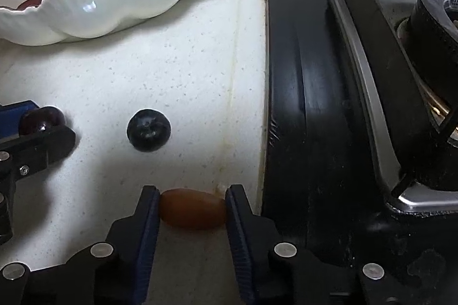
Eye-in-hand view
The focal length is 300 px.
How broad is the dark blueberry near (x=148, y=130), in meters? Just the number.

0.023

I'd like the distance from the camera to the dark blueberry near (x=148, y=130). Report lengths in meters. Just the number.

0.147

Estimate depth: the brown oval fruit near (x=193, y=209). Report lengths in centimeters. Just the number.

11.6

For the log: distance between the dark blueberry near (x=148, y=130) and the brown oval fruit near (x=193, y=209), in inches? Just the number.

1.9

